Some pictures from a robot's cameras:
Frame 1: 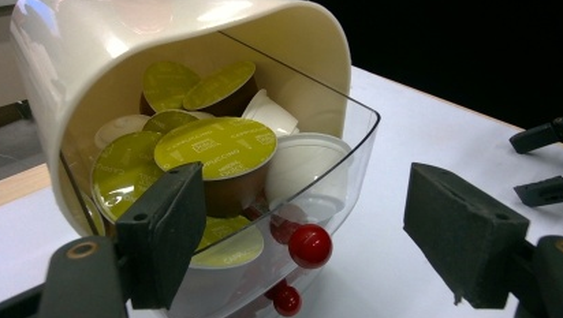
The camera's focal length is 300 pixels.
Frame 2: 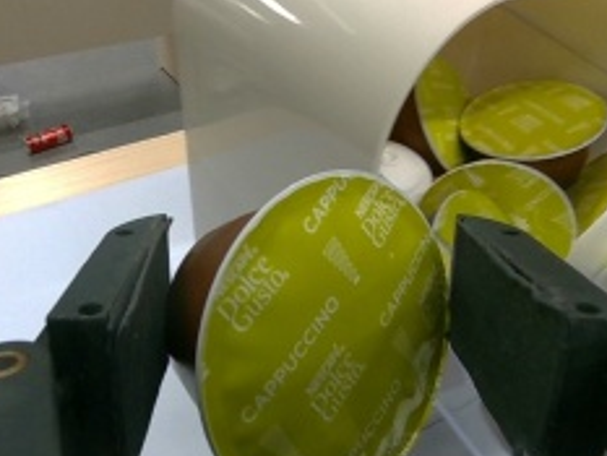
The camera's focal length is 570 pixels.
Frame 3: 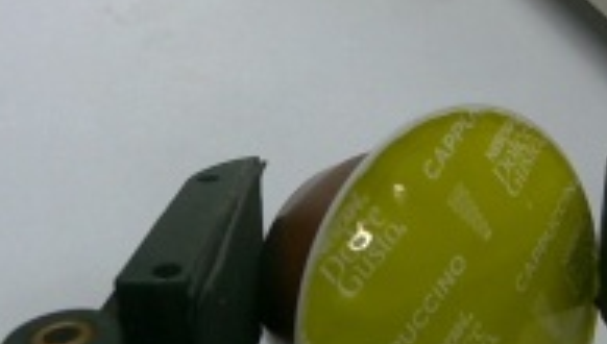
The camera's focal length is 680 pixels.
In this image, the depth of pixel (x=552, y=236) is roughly 9.3 cm.
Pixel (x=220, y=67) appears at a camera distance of 21.5 cm.
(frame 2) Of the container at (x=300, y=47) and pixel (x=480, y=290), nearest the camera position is pixel (x=480, y=290).
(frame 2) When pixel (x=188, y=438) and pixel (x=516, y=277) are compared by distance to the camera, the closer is pixel (x=516, y=277).
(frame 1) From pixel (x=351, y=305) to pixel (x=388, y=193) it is 13.1 cm.
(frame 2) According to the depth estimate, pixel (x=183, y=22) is 25.2 cm from the camera.
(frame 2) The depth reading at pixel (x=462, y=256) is 9.8 cm.
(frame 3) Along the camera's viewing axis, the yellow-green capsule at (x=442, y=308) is 8.7 cm out.
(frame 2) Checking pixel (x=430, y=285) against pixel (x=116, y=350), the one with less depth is pixel (x=116, y=350).
